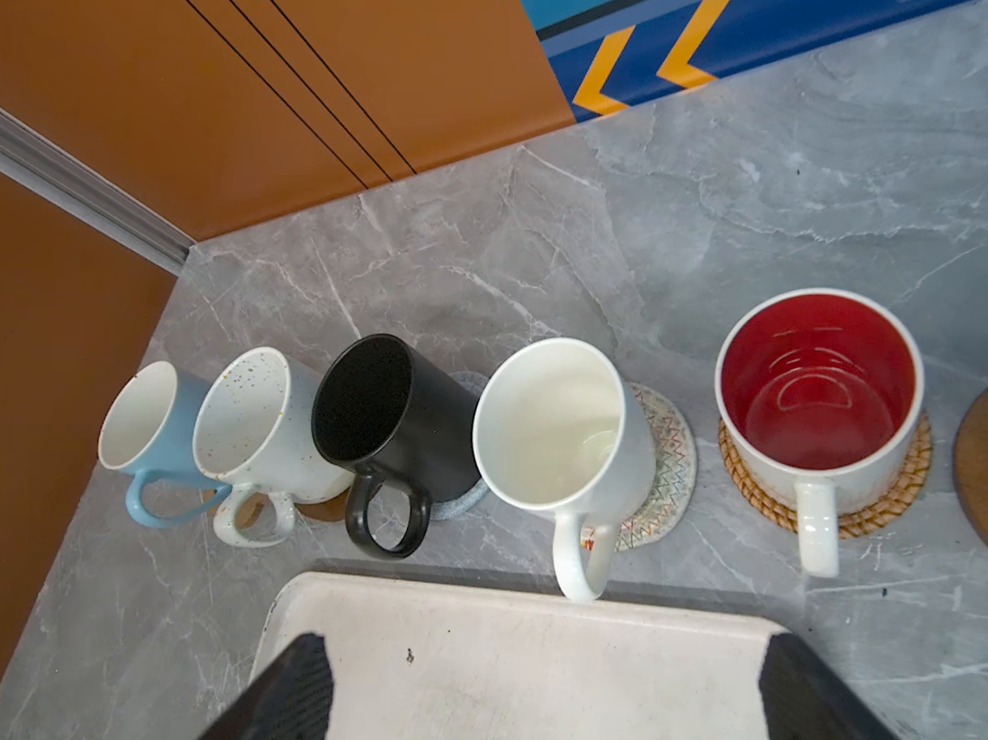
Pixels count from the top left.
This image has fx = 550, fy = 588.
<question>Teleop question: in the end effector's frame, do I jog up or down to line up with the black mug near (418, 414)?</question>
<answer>down</answer>
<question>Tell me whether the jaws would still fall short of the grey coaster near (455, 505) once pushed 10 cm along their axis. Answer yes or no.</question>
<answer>yes</answer>
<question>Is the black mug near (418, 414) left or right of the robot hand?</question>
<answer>left</answer>
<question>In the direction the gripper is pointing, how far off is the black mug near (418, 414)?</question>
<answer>8.4 in</answer>
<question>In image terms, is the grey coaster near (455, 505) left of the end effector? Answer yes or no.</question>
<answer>yes</answer>
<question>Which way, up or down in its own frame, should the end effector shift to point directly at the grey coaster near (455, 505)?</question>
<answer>down</answer>
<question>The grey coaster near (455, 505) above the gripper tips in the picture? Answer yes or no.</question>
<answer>yes</answer>
